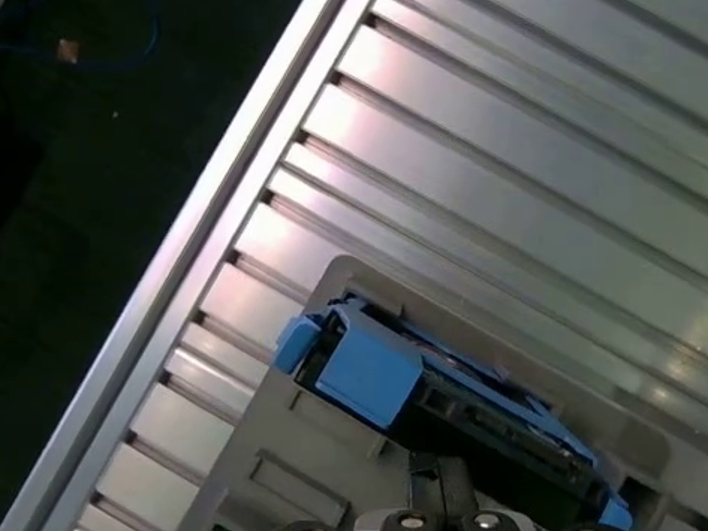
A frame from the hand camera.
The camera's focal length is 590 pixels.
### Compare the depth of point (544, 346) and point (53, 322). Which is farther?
My answer is point (53, 322).

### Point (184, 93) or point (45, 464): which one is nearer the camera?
Point (45, 464) is closest.

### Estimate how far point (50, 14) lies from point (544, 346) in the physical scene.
Around 1246 millimeters, point to point.

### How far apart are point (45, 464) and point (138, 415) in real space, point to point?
Somewhere around 59 millimeters.

